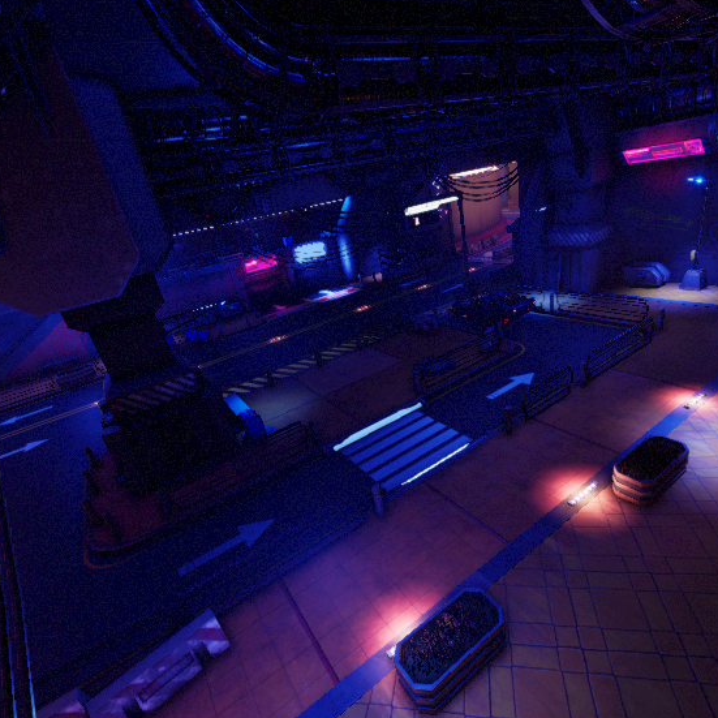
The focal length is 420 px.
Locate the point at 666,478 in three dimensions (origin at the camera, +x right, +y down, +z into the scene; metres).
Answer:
(7.99, 3.11, 10.23)

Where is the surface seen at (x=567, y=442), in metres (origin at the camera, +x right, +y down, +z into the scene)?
(6.87, 2.75, 13.20)

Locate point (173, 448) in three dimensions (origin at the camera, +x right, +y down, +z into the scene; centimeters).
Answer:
(-683, 338, 1579)

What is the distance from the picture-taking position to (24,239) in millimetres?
9361

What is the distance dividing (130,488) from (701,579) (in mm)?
16926

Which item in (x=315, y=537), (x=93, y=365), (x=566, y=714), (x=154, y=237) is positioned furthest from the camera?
(x=93, y=365)

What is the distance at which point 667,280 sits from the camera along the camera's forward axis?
80.4 ft

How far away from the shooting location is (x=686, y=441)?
12078 mm

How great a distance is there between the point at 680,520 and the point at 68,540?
60.3ft

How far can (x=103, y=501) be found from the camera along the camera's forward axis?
15.7m

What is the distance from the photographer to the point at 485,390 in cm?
1782

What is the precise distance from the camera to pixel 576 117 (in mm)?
22760

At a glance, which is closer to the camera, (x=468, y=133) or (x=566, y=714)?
(x=566, y=714)

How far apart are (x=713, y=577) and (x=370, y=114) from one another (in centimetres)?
1246

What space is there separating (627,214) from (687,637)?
1015 inches

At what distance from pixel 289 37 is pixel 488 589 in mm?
11644

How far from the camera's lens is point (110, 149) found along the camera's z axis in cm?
1265

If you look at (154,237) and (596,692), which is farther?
(154,237)

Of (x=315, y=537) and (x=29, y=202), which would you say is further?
(x=315, y=537)

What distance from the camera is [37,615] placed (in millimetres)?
11593

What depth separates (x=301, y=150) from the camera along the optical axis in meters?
16.5

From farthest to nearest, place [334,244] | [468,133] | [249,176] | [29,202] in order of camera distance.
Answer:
[334,244]
[468,133]
[249,176]
[29,202]

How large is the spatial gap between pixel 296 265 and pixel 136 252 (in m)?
32.6
